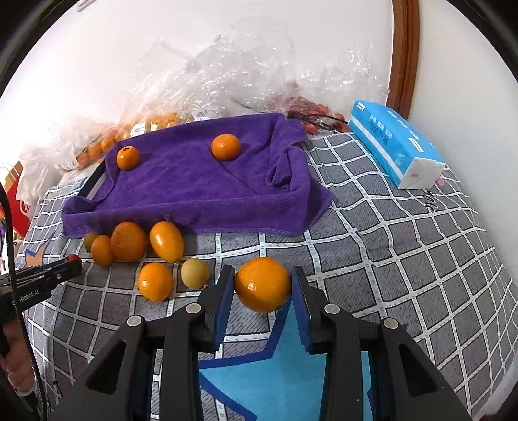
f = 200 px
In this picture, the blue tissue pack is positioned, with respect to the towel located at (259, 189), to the right.
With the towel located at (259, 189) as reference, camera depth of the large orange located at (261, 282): closer.
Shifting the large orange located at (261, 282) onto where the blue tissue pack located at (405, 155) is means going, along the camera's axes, 169 millimeters to the right, 111 millimeters up and 77 millimeters forward.
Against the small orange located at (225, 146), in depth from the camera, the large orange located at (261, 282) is closer.
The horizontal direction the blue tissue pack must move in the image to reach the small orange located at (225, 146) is left.
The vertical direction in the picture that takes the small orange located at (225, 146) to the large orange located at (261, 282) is down.
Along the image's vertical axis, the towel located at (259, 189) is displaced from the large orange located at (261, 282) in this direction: up.
